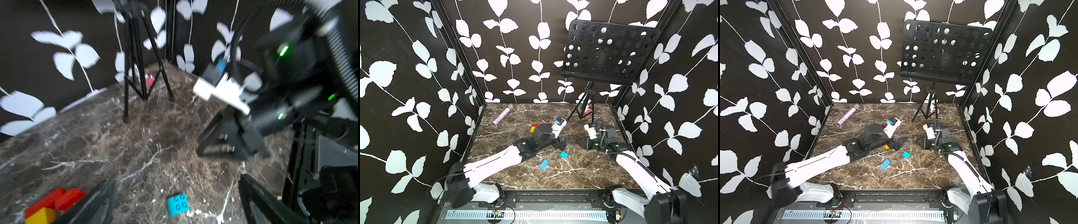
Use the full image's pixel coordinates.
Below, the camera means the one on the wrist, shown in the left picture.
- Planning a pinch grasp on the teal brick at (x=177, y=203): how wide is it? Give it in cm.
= 4.9
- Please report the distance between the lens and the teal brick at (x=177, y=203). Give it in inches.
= 11.8
